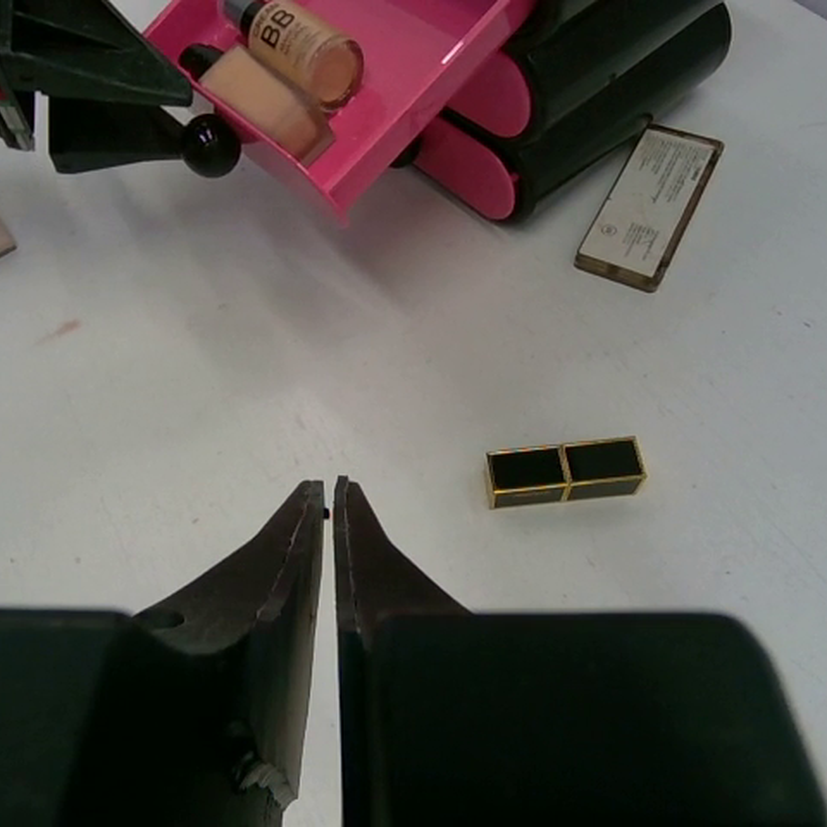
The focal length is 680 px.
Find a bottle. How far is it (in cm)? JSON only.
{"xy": [231, 76], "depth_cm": 33.1}
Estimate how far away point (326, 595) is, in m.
0.34
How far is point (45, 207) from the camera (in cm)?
50.0
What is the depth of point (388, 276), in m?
0.43
